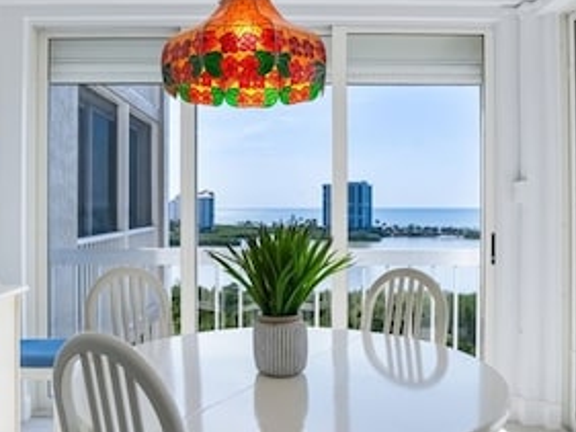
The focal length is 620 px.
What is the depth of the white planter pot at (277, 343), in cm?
172.0
